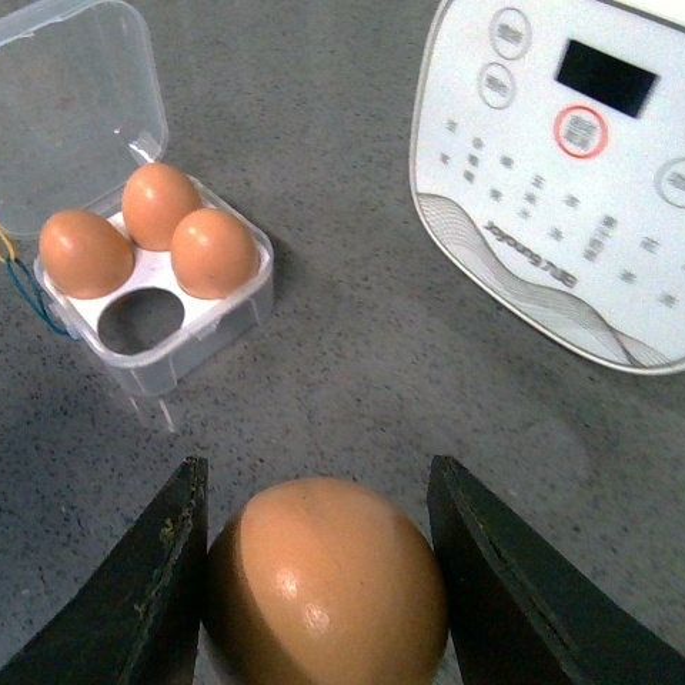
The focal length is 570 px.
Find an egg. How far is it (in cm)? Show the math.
Location: (323, 585)
Edge pixels: (206, 580), (441, 580)
Size in the image = 441 - 206 = 235 px
True size ≈ 3.5 cm
Distance from the camera = focal length × true size / size in the image = 570 × 3.5 / 235 = 8.5 cm
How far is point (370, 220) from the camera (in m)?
0.33
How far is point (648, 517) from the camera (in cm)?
22.3
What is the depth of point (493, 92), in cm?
20.2
